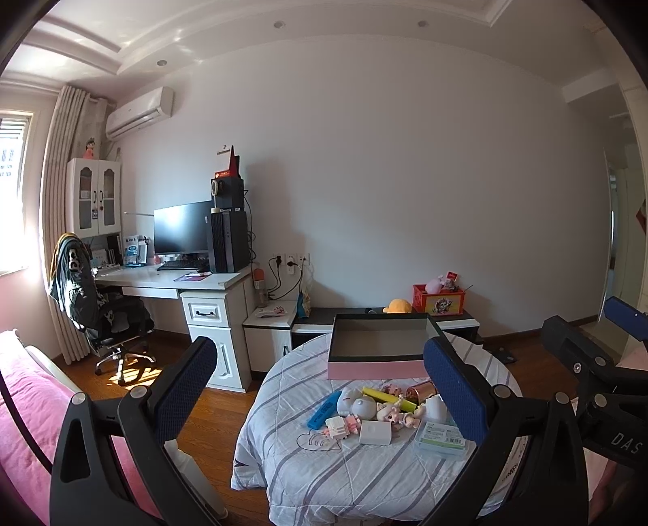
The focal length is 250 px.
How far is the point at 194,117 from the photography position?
161.2 cm

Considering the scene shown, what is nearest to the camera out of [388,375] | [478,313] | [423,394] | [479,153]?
[423,394]

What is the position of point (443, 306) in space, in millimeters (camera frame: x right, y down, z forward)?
(827, 269, 1477)

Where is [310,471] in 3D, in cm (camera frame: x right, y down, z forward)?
(-1.0, 29.2, 26.6)

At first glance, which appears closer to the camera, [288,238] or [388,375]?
[388,375]

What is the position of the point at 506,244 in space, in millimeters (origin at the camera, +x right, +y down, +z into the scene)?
(1491, -166, 1555)

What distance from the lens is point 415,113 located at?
147.1 cm

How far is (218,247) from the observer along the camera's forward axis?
140.3 cm

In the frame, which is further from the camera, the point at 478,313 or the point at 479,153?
the point at 478,313

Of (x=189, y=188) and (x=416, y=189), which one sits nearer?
(x=416, y=189)

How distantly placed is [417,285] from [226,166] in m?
1.513

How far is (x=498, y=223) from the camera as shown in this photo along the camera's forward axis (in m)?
1.539

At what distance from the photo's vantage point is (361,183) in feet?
5.258

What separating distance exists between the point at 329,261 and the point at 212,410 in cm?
124.3

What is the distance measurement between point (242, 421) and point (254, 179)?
5.140ft

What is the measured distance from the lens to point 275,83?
4.980 feet

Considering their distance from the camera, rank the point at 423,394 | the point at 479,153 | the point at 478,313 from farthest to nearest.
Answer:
the point at 478,313 > the point at 479,153 > the point at 423,394

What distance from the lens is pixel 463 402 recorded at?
0.069 meters

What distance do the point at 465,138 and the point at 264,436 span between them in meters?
2.062

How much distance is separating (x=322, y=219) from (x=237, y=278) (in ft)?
2.252

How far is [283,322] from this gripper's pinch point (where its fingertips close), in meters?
1.367

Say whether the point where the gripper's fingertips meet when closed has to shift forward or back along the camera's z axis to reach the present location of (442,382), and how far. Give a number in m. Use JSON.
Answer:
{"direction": "back", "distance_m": 0.044}

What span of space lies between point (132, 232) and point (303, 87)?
1955mm

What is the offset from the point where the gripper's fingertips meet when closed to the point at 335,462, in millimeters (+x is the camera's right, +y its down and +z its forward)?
(26, 251, 149)

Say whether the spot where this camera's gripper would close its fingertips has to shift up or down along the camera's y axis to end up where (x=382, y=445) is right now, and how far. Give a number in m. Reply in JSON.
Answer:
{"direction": "down", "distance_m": 0.246}

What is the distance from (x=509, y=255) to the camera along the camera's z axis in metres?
1.566

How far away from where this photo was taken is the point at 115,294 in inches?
52.45
